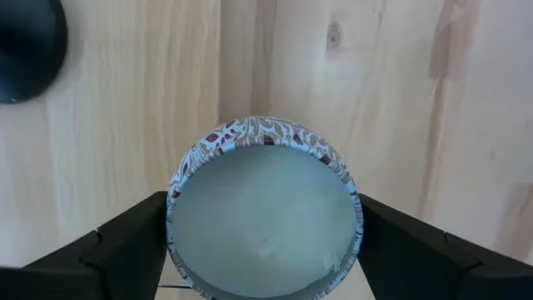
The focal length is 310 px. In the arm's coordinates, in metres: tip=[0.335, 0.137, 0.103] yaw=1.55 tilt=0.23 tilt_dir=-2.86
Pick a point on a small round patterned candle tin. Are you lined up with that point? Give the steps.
Small round patterned candle tin: at (260, 220)
Where the gripper would land: (261, 205)
Gap right in the picture ≈ 0.000 m
Gap up in the picture ≈ 0.003 m
Picture right, in the arm's axes = (cos(yaw), sin(yaw)) = (cos(1.55), sin(1.55)) = (0.021, 1.000)
Picture up, in the arm's axes = (-sin(yaw), cos(yaw)) = (-1.000, 0.021)
Move = gap right × picture right + gap up × picture up = 0.000 × (0.021, 1.000) + 0.003 × (-1.000, 0.021) = (-0.003, 0.000) m
Target = tip + move = (0.335, 0.137) + (-0.003, 0.000) = (0.332, 0.137) m
Distance to move = √((-0.003)² + 0.000²) = 0.003 m
Lined up (within 0.02 m)? 0.003 < 0.02, so yes
